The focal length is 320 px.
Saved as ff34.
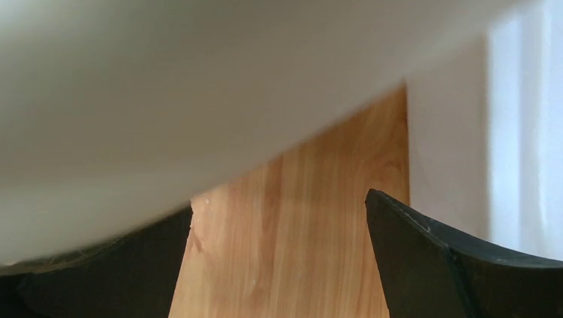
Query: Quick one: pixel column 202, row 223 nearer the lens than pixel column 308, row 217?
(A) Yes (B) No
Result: A
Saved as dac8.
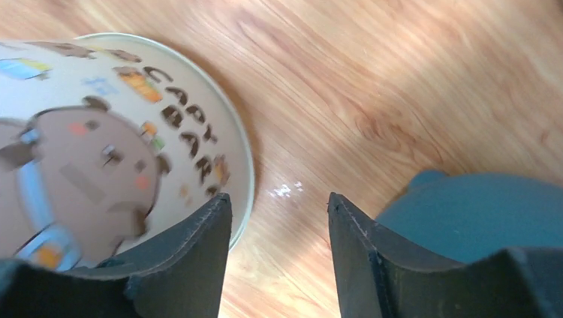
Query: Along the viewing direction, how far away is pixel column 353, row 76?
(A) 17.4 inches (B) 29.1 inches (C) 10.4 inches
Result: C
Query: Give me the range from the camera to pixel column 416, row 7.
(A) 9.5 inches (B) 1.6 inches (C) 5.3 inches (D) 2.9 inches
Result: A
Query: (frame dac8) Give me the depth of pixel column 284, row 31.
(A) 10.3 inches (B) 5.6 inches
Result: A
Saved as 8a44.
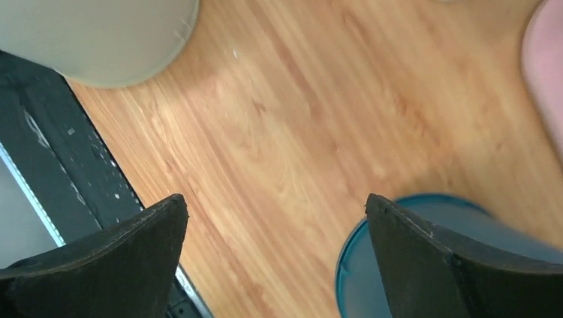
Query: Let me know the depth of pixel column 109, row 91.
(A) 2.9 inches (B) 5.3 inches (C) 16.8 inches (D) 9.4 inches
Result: C
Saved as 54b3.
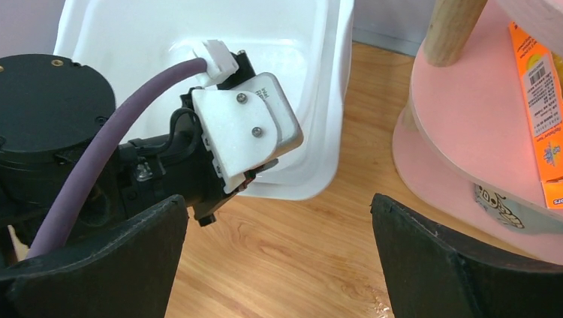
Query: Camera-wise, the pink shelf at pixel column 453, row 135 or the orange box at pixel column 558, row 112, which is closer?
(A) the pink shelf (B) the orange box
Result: B
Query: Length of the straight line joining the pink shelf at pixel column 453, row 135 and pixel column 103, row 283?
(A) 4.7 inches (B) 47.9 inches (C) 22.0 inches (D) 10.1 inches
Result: D
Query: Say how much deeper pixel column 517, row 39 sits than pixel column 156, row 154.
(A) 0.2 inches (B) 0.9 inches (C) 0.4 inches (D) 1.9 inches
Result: D
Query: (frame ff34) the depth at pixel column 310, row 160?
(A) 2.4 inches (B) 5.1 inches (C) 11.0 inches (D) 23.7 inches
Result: C
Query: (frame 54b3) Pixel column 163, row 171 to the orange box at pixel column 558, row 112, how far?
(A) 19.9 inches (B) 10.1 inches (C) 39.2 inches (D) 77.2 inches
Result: B
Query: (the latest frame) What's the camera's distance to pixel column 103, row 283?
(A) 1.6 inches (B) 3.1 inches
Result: B
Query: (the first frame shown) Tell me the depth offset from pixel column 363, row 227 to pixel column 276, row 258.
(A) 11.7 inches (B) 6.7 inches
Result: B
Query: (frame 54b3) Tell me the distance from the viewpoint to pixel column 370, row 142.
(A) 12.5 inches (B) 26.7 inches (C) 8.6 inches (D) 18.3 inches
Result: D
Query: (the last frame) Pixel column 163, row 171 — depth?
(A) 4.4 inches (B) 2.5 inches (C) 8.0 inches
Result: C
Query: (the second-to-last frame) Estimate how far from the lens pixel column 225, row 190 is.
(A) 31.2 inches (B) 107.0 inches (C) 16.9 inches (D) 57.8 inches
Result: C
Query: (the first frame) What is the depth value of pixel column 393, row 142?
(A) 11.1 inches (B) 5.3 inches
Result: A
